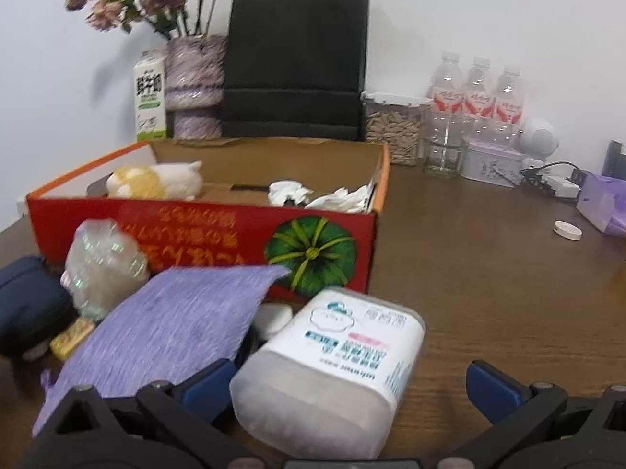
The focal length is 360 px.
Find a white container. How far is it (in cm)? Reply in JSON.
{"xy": [321, 391], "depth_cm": 13.2}
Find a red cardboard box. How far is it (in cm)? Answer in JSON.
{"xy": [230, 224], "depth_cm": 22.1}
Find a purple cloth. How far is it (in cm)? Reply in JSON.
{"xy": [190, 317], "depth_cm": 15.0}
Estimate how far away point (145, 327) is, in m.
0.15
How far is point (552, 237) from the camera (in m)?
0.40
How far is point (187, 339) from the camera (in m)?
0.15
